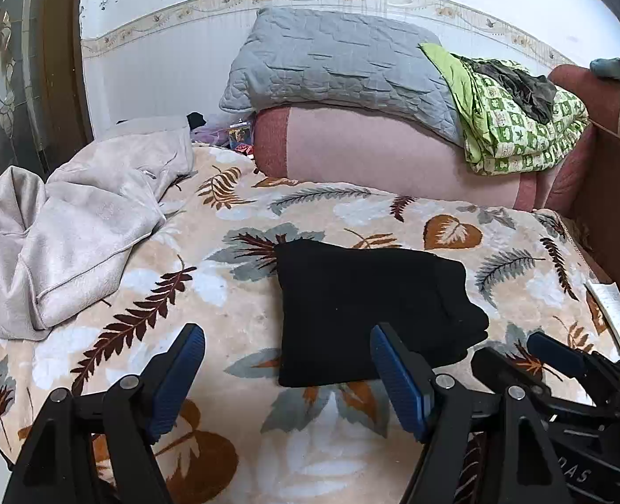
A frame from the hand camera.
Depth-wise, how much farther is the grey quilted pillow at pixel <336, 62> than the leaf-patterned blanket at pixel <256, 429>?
32.0 cm
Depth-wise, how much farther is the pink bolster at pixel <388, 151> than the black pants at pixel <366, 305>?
33.4 cm
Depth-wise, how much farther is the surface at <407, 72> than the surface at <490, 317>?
19.6 cm
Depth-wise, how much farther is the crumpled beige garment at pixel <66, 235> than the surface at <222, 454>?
7.2 cm
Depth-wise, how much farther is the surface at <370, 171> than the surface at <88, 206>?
26.0 cm
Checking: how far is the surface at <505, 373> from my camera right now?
10.0 cm
